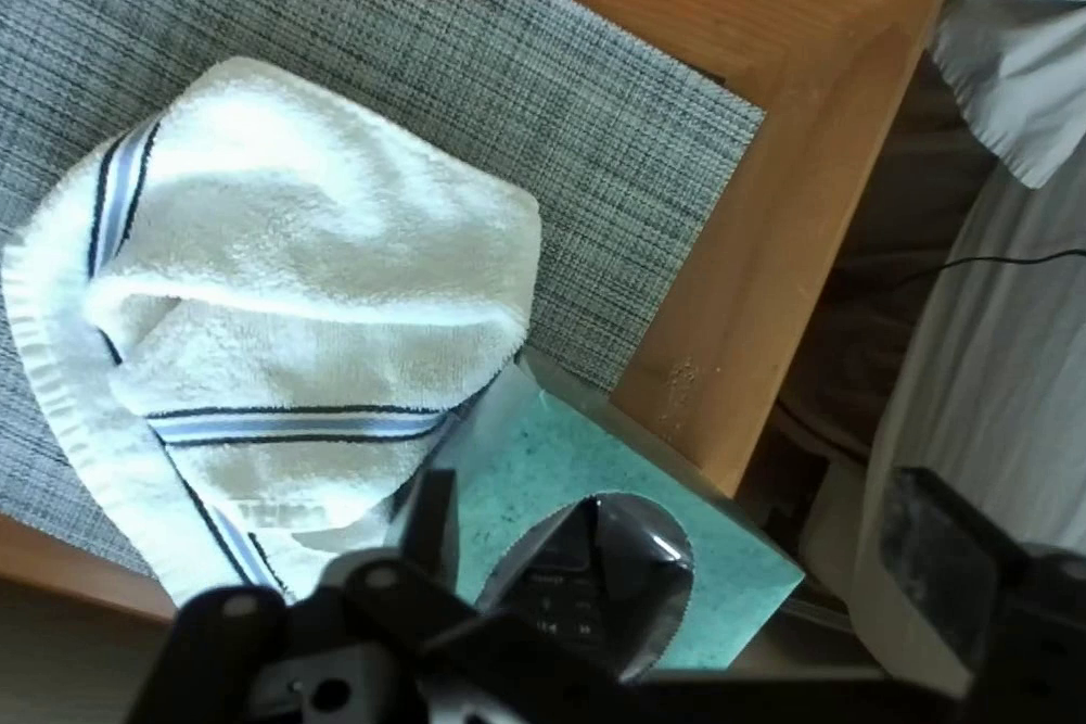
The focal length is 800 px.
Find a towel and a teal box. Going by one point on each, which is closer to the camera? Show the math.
Towel: at (271, 267), depth ≈ 33.1 cm
Teal box: at (546, 448), depth ≈ 25.6 cm
Depths: 25.6 < 33.1
Answer: teal box
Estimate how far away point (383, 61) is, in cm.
35.4
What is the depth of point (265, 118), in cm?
31.8
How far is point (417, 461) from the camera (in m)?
0.356
